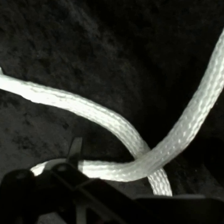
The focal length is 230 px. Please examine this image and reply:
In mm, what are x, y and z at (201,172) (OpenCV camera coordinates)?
(68, 46, 175)

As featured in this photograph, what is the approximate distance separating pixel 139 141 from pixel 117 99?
0.035 m

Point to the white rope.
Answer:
(201, 105)

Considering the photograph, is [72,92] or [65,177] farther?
[72,92]

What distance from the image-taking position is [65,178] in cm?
10.5

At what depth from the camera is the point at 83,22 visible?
0.527 feet

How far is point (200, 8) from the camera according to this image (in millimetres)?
149

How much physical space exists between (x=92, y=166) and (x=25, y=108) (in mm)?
72

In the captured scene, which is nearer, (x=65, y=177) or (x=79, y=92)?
(x=65, y=177)

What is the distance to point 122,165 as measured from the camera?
176mm

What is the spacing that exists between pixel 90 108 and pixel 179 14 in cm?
8.8

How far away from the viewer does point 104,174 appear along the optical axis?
0.588ft

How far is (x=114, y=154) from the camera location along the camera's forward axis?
18.2cm

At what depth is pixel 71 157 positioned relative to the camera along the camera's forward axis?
0.416ft

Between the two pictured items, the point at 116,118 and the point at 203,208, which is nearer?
the point at 203,208

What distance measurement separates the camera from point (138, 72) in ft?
0.538

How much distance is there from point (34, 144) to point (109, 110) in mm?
72

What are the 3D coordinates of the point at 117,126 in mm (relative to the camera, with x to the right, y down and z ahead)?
(4, 11, 171)
